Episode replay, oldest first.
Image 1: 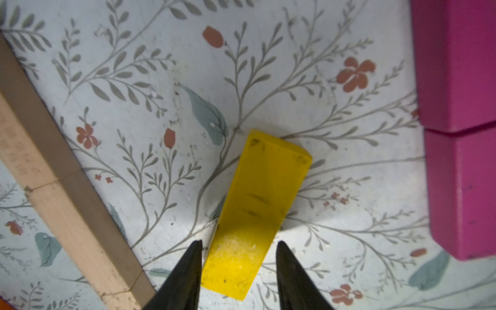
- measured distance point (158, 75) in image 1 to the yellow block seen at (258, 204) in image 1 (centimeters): 7.6
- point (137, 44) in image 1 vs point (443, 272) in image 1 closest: point (137, 44) in image 1
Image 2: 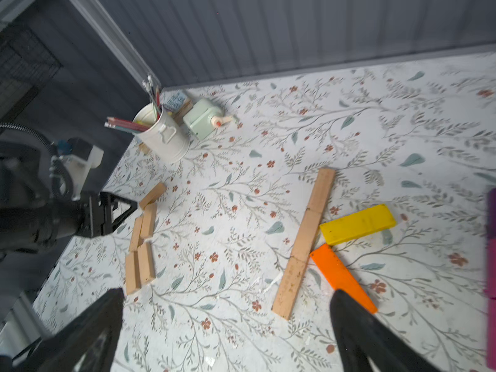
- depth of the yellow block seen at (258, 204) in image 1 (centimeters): 8.7
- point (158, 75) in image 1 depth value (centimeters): 8.2
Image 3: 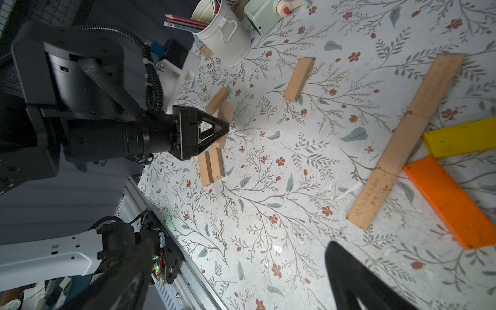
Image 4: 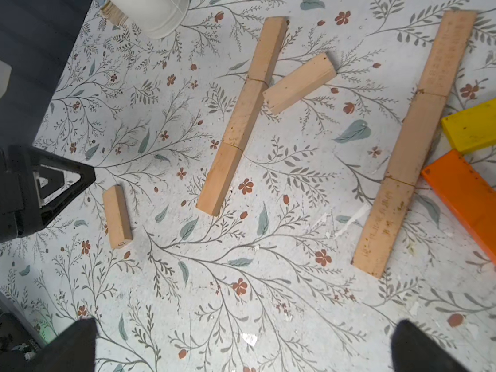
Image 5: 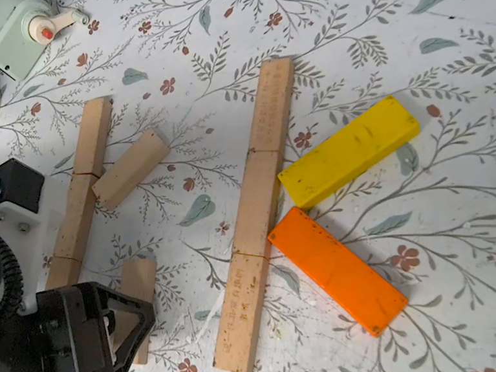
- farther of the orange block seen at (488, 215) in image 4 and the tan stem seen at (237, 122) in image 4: tan stem
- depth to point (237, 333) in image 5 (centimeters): 29.7
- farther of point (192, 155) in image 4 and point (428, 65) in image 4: point (192, 155) in image 4
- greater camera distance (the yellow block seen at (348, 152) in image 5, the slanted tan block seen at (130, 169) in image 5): slanted tan block
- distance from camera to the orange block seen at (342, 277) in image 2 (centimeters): 29.1
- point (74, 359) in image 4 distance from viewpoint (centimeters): 8.7
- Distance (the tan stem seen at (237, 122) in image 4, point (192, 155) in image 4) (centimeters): 7.6
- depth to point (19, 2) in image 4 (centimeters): 51.0
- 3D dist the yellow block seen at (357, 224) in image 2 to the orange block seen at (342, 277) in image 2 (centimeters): 7.3
